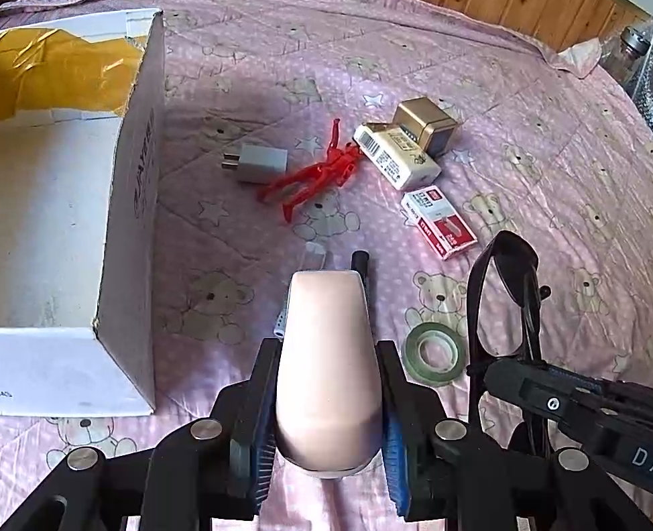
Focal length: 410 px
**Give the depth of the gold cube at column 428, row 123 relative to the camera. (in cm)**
38.6 cm.

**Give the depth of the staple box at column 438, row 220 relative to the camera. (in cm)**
35.1 cm.

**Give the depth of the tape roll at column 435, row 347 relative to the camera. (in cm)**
29.7 cm.

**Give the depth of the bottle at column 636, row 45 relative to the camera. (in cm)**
58.0 cm.

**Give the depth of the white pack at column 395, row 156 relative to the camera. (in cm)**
36.4 cm.

